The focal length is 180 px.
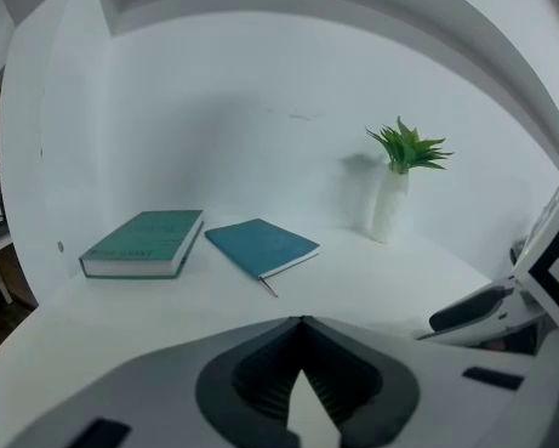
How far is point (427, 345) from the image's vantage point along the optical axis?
0.183ft

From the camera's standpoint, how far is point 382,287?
0.246m

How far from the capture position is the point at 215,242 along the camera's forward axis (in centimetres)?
34.5

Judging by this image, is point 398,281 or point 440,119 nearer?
point 398,281

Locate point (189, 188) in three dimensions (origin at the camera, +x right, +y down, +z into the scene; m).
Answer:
(-0.222, -0.087, 0.431)

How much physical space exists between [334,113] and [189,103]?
0.337 metres

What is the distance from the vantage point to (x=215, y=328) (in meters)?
0.174

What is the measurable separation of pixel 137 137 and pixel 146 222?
22.4 centimetres

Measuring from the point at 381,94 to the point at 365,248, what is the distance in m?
0.390

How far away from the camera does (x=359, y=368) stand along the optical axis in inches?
2.19

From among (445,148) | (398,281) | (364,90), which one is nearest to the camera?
(398,281)

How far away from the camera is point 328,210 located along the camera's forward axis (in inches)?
18.52

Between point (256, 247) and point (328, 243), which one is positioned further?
point (328, 243)

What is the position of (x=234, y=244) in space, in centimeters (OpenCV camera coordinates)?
(-8.4, 3.8, 33.6)

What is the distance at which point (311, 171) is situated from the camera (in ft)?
1.427

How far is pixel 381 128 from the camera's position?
0.398 m

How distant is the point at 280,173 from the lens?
433 millimetres

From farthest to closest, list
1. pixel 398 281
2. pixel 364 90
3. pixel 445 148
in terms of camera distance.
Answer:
pixel 445 148 → pixel 364 90 → pixel 398 281

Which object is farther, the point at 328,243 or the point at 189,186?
the point at 189,186

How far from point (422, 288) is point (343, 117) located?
404 millimetres

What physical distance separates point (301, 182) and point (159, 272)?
13.80 inches

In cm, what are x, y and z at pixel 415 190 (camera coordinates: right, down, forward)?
(39.5, -10.4, 45.0)

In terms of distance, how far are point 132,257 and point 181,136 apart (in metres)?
0.302
